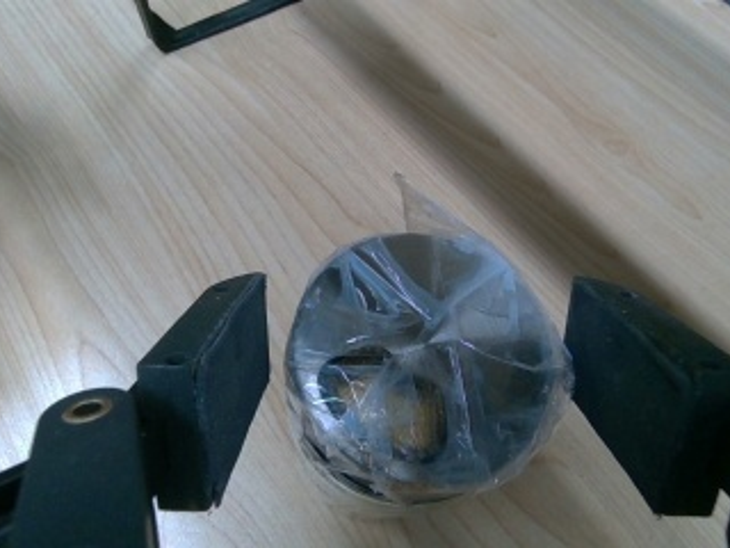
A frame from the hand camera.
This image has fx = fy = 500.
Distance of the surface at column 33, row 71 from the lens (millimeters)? 266 millimeters
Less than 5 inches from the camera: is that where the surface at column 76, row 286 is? No
